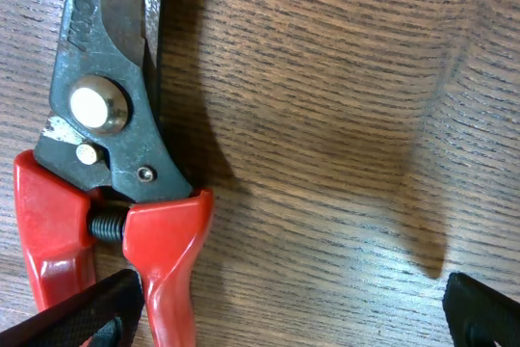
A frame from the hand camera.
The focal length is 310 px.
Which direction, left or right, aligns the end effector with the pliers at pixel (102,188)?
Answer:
Left.
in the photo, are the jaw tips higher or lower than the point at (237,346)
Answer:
Higher.
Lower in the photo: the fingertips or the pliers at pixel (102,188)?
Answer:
The fingertips.
